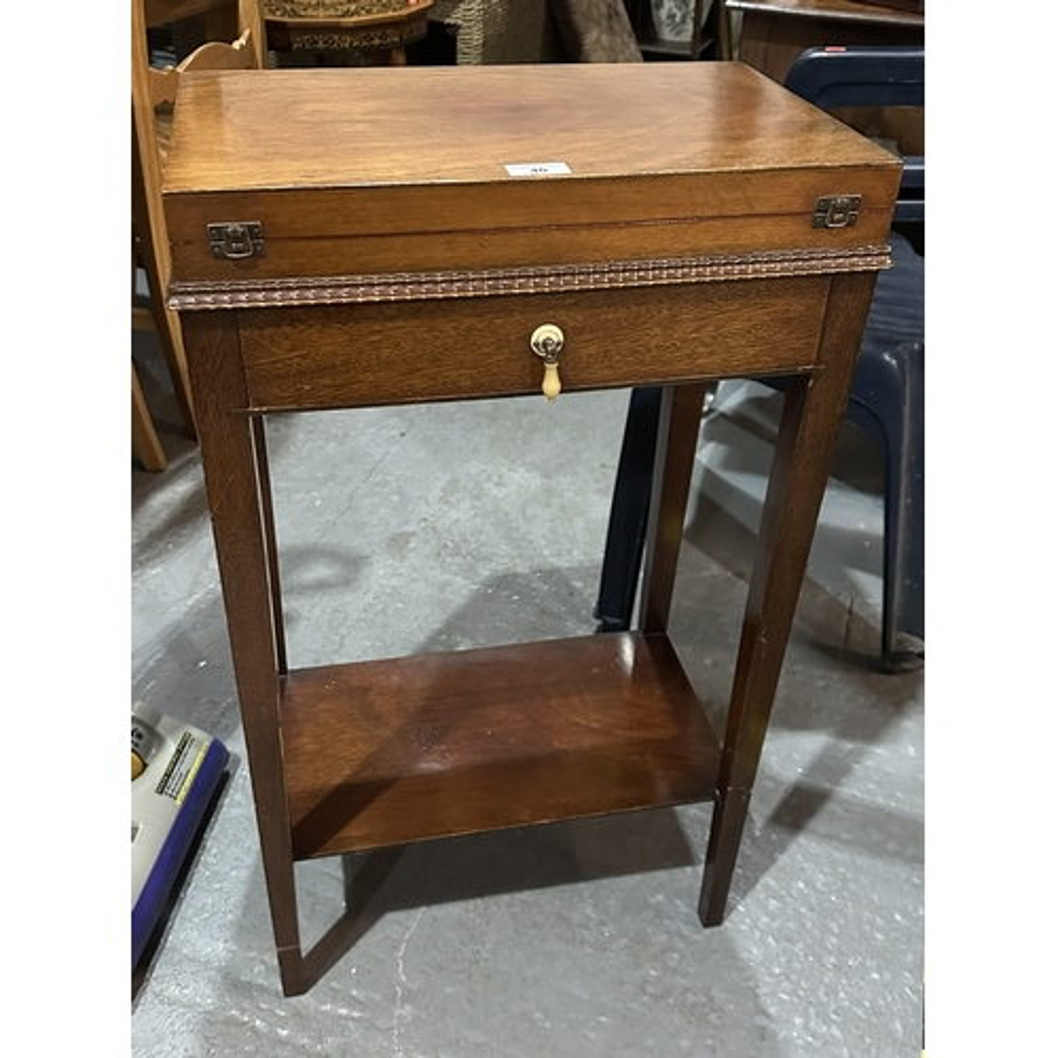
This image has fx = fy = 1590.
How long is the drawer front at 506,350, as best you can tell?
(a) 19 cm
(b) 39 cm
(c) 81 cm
b

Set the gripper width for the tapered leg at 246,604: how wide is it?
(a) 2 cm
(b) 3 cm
b

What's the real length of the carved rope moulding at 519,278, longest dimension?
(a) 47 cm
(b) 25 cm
a

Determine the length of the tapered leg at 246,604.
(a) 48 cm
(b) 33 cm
a

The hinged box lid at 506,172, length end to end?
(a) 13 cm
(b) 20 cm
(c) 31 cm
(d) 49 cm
d

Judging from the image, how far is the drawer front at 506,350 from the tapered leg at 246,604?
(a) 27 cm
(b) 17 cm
a

